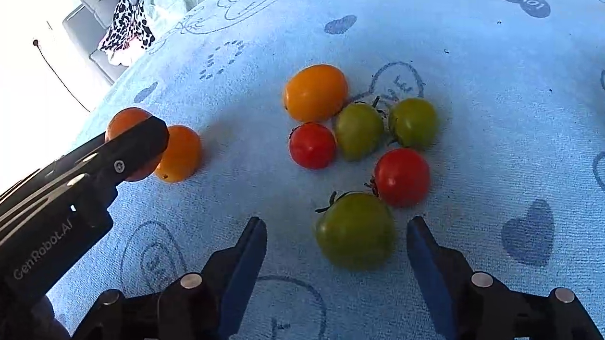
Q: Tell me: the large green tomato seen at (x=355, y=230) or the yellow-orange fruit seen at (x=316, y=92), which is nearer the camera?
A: large green tomato
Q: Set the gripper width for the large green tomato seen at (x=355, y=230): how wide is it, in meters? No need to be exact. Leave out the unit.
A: 0.03
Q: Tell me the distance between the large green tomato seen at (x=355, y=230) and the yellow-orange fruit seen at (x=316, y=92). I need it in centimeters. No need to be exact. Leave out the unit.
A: 10
